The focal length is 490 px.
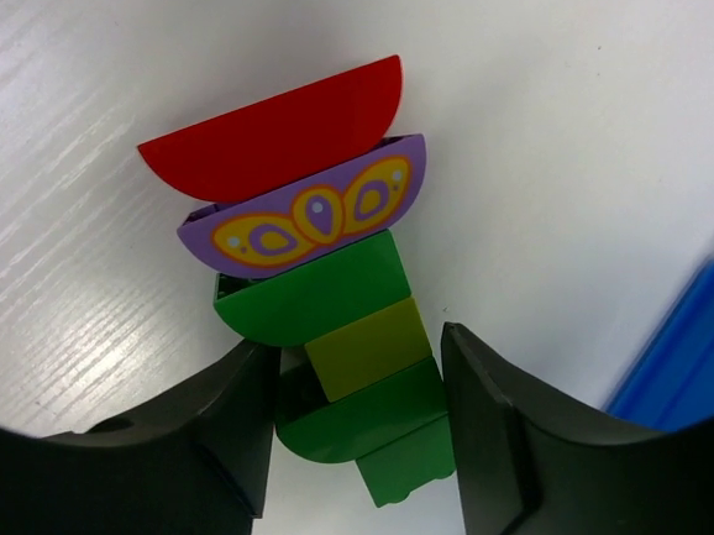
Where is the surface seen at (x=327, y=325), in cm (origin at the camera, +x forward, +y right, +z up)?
(12.8, -0.8, -1.5)

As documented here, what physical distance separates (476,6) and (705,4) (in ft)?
0.29

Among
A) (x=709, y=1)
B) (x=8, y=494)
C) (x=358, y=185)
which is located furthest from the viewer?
(x=709, y=1)

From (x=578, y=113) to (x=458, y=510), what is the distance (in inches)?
6.00

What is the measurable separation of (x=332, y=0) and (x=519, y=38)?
0.06m

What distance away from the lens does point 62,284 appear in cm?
13.4

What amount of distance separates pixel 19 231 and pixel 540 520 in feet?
0.45

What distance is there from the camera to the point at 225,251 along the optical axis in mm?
117

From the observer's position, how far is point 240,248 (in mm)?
118

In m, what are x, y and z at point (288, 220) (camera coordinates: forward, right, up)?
(0.117, -0.016, 0.011)

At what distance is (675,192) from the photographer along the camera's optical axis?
0.18 meters

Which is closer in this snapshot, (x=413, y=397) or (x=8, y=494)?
(x=8, y=494)

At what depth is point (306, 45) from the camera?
13.6cm

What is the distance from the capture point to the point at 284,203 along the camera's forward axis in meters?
0.12

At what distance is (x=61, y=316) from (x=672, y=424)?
204 millimetres

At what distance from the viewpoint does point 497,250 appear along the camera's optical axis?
165 millimetres

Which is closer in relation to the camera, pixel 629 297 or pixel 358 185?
pixel 358 185

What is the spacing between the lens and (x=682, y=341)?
18.4 centimetres

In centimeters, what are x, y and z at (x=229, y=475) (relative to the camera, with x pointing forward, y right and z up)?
(9.3, -2.4, -4.0)

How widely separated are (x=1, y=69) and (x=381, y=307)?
0.11 metres

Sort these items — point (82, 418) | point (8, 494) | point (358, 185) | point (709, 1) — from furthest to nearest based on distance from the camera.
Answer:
1. point (709, 1)
2. point (82, 418)
3. point (358, 185)
4. point (8, 494)

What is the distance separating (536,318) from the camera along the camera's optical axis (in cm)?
17.5

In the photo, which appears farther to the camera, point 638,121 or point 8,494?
point 638,121
